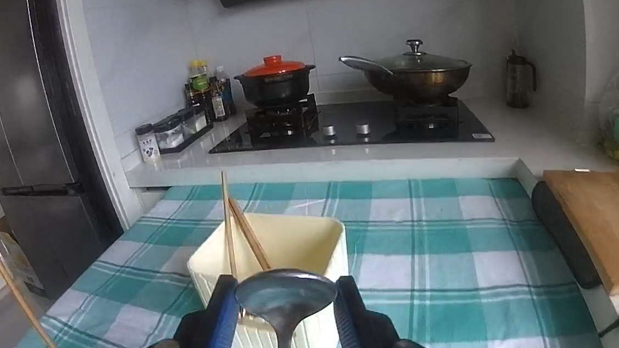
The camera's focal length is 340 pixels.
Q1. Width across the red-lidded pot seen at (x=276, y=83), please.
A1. 20.3 cm

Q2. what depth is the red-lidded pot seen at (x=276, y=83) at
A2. 93.6 cm

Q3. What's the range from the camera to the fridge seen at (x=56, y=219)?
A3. 108.8 cm

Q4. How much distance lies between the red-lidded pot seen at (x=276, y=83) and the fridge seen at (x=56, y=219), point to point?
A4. 96.4 cm

